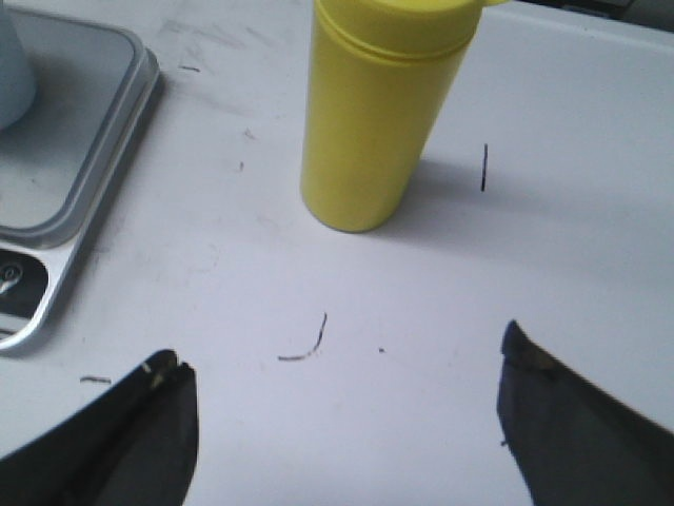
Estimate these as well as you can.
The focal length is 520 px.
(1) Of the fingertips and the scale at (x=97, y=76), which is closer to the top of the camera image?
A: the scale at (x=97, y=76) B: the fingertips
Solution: A
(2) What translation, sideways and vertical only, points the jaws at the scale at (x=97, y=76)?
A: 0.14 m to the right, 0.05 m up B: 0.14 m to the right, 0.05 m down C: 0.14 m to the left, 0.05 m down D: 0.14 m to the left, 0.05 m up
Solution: D
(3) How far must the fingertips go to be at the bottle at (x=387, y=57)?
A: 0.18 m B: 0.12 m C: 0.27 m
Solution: B
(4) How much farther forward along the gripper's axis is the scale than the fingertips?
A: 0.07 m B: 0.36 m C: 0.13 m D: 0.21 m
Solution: D
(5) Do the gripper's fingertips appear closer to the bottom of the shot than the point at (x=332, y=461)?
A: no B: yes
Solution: A
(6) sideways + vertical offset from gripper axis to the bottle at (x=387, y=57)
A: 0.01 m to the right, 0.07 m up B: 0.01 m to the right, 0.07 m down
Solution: A
